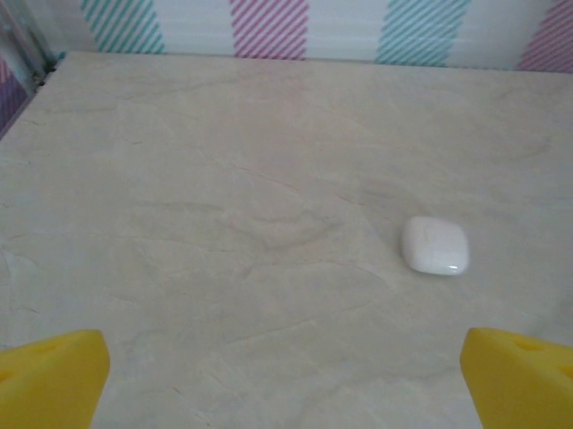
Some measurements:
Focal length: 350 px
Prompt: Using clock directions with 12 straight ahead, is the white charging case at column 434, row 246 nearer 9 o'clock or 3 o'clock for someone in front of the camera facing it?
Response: 9 o'clock

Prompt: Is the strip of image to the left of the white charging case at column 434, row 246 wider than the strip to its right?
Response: Yes

